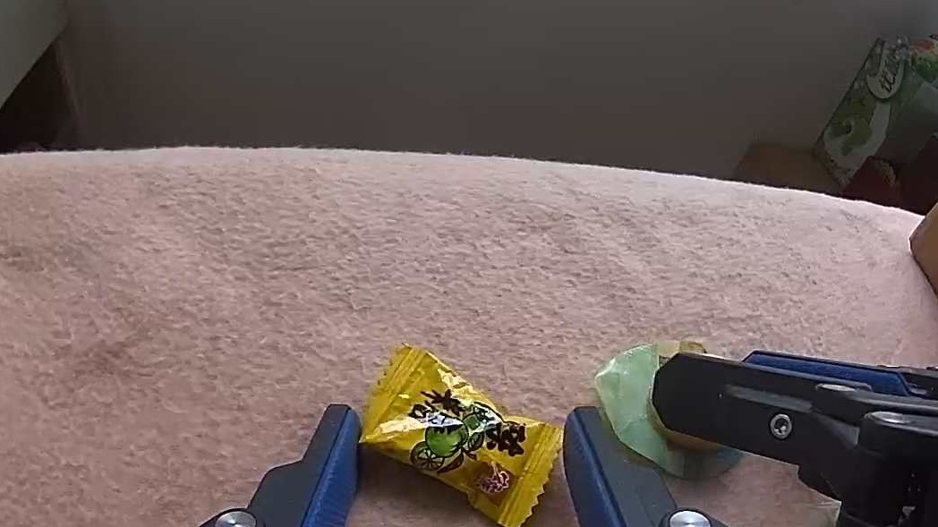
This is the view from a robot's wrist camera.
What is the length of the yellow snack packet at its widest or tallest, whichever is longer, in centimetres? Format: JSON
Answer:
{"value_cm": 4.6}
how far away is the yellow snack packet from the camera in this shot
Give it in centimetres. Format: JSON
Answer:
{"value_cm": 12.2}
